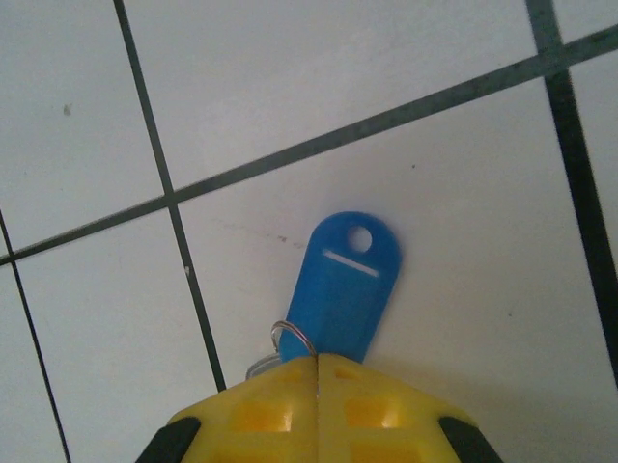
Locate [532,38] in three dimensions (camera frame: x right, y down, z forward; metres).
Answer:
(0.041, -0.036, 0.069)

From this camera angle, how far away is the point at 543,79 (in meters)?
0.069

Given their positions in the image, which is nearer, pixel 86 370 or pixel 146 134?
pixel 146 134

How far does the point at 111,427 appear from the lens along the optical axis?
14.7 cm

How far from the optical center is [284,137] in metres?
0.094

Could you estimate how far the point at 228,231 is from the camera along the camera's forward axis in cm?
10.7

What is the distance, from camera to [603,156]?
0.218ft

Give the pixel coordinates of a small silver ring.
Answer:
(289,336)

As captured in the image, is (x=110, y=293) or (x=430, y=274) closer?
(x=430, y=274)

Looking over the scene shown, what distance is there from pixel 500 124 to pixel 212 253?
0.079m

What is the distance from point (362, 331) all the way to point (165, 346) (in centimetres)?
7.1

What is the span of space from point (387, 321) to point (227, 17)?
86 millimetres

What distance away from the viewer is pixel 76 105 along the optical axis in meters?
0.129

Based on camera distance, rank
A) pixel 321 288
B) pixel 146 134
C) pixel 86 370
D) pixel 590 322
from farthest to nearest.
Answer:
pixel 86 370, pixel 146 134, pixel 321 288, pixel 590 322

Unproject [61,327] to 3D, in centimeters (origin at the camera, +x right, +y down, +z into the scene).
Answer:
(-10.0, 3.7, 15.3)

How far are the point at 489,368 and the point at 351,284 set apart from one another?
0.034m

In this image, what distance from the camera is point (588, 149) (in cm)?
6.7

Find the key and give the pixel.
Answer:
(344, 288)

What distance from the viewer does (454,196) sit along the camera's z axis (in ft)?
0.258
